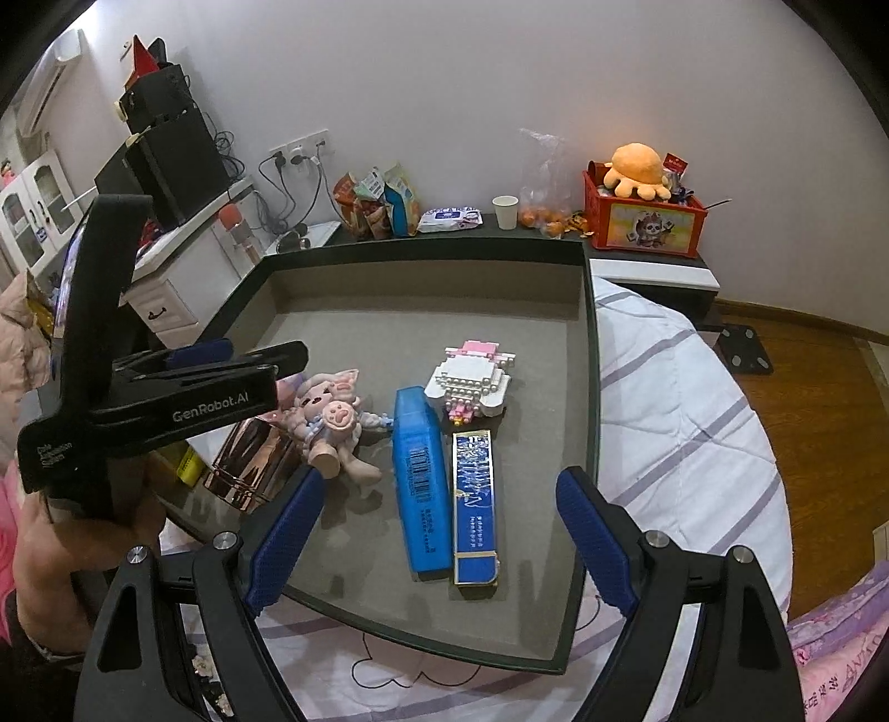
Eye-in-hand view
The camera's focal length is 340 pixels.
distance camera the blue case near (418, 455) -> Roughly 173mm from the viewpoint.
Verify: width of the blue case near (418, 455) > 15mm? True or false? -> True
